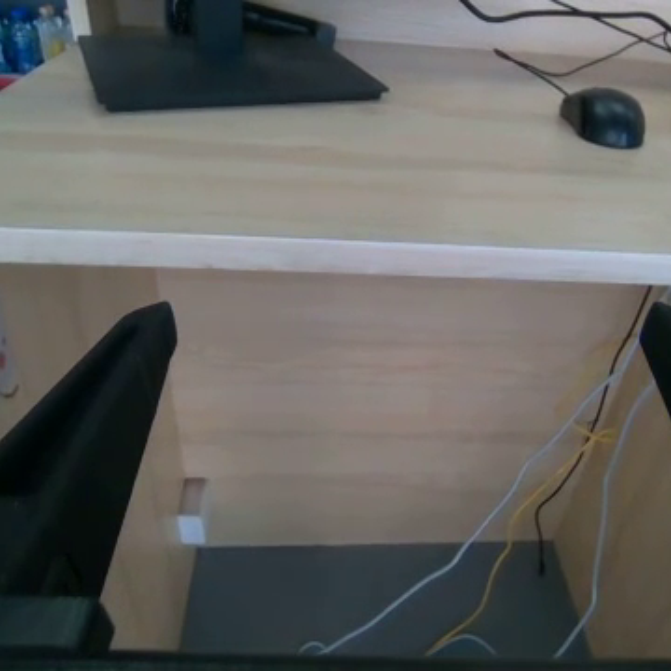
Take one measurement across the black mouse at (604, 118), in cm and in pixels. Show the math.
True size ~ 6.3 cm
Edge pixels: (561, 118), (643, 118)
Apparent size = 643 - 561 = 82 px
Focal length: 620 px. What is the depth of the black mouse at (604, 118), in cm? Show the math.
Depth = focal length * true size / apparent size = 620 * 6.3 / 82 = 47.6 cm
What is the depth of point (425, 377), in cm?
101.5
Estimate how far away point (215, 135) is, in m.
0.424
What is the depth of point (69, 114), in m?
0.434
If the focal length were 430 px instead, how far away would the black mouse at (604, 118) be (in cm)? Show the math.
Depth = focal length * true size / apparent size = 430 * 6.3 / 82 = 33.0 cm
